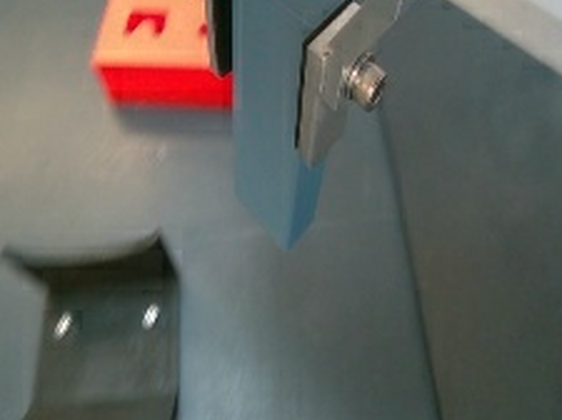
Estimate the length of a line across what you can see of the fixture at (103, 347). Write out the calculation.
Actual size ≈ 11.8 cm
Edge pixels: (41, 347), (178, 347)
Size in the image = 178 - 41 = 137 px
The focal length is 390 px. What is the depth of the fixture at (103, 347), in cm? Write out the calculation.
Distance from the camera = focal length * actual size / size in the image = 390 * 11.8 / 137 = 33.6 cm
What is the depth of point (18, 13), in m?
0.49
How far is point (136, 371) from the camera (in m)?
0.32
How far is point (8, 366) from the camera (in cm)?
33.0
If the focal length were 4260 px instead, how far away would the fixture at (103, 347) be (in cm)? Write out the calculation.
Distance from the camera = focal length * actual size / size in the image = 4260 * 11.8 / 137 = 366.9 cm
